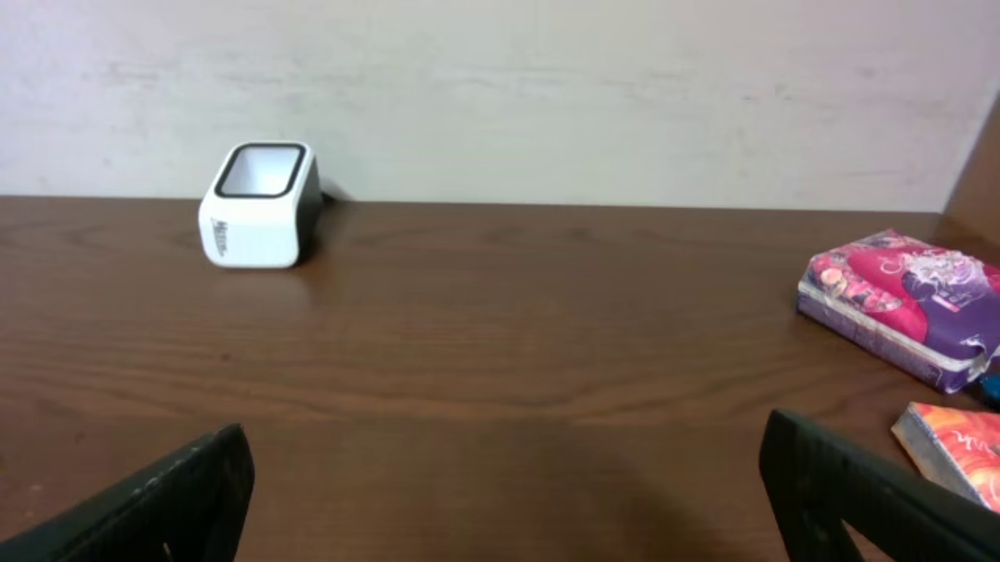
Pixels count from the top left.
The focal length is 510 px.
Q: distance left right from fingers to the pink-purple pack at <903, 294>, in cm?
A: right by 28.8
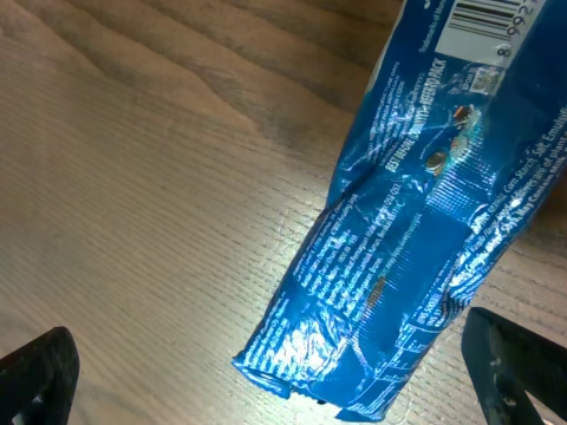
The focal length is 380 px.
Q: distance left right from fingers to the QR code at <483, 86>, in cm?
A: right by 5.1
